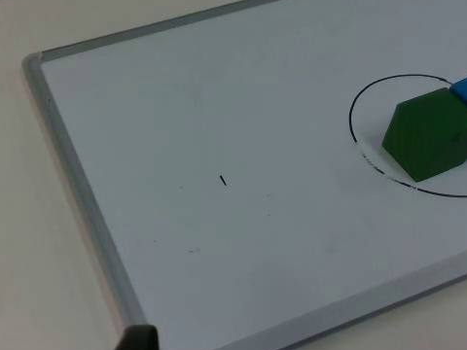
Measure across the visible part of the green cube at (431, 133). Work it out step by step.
Actual size: about 7.4 cm
Edges: (401, 103), (461, 163)
Apparent size = sqrt((461 - 401)^2 + (163 - 103)^2) = 85 px
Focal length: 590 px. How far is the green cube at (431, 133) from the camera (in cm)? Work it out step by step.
Distance from the camera = focal length * actual size / apparent size = 590 * 7.4 / 85 = 51.4 cm
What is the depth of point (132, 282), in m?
0.44
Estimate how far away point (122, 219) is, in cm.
48.1
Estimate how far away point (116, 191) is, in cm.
50.1
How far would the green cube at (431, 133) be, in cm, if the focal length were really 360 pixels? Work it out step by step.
Distance from the camera = focal length * actual size / apparent size = 360 * 7.4 / 85 = 31.3 cm
